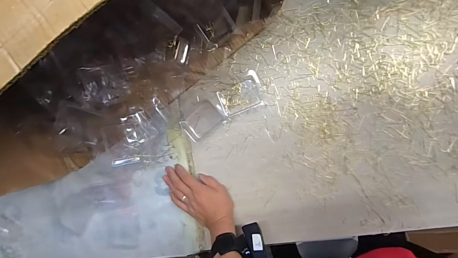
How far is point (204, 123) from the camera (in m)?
0.533
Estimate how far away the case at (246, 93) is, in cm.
52.9
